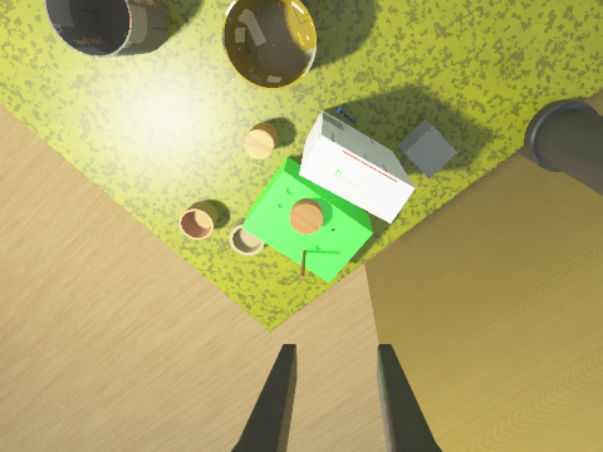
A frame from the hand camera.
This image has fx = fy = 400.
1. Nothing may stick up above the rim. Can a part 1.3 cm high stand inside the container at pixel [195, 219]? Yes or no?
yes
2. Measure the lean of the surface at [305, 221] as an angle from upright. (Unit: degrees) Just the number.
90
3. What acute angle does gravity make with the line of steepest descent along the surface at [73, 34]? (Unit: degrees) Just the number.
0
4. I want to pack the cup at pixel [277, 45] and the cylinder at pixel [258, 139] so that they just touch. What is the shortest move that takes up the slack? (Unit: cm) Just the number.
5.3
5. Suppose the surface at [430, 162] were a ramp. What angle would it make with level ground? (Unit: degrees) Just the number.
0
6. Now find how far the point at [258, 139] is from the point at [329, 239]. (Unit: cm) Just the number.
14.8
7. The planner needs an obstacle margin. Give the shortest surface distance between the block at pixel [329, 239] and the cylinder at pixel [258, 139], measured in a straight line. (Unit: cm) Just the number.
2.1
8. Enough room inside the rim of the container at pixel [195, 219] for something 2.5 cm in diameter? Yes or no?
yes
